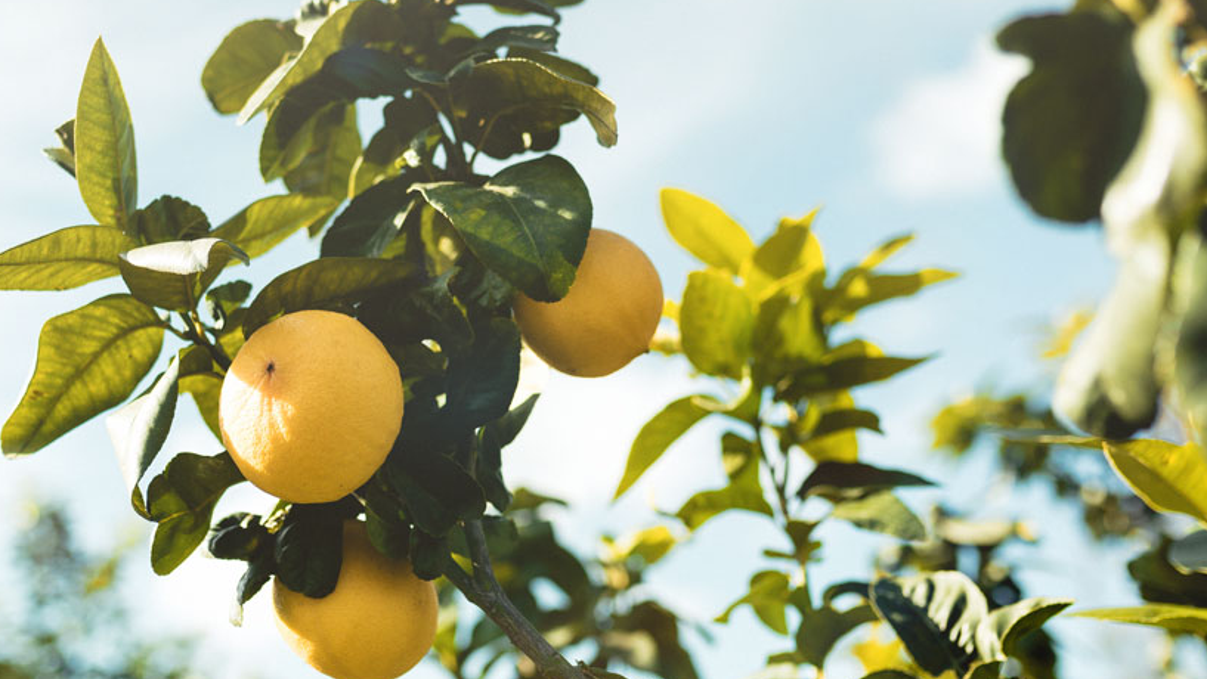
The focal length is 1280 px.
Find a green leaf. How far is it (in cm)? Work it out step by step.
Pixel: (1070, 111)
Edges: (1061, 220), (1079, 12)
Apparent size = √((1079 − 1061)² + (220 − 12)²) = 209 px
Real size ≈ 7.5 cm
Depth = focal length × real size ÷ apparent size = 1280 × 7.5 ÷ 209 = 45.9 cm
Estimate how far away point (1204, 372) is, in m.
0.43
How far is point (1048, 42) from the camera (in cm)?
46.6
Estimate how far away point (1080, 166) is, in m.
0.46
